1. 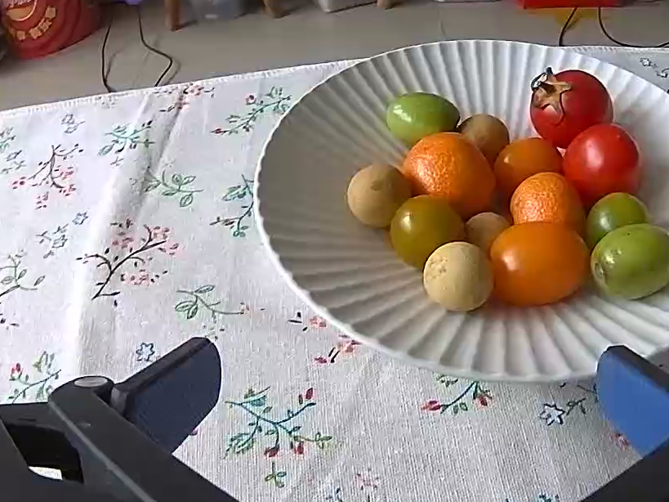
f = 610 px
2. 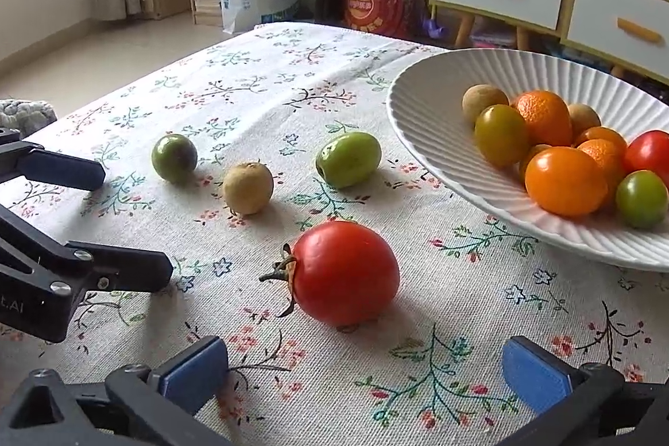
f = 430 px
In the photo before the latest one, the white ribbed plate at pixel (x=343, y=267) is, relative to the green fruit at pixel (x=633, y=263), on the left.
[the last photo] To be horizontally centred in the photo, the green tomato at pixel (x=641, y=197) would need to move left.
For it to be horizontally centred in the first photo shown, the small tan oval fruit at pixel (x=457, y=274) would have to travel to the left.
